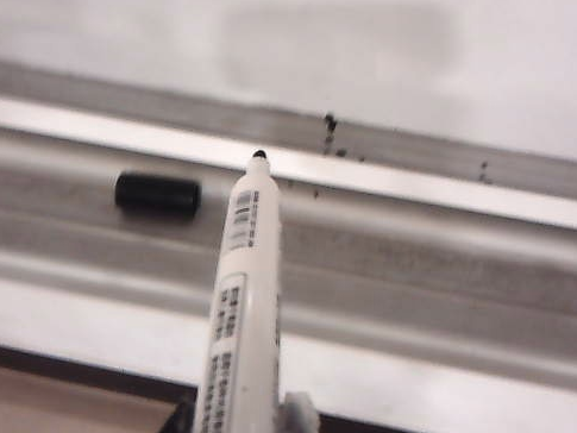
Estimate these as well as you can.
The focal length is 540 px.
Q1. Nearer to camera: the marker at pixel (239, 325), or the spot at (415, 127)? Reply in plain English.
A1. The marker at pixel (239, 325).

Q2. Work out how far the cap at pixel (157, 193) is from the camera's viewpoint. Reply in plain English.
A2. Maybe 0.216m.

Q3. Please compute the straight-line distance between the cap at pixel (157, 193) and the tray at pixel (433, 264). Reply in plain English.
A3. That's roughly 0.114m.

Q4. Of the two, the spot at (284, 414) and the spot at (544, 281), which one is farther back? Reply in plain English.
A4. The spot at (544, 281) lies farther out.

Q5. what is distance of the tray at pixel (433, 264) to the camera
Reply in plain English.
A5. 0.216m.

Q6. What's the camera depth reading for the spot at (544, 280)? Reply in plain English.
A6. Roughly 0.216m.

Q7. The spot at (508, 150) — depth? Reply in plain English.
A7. Looks like 0.208m.

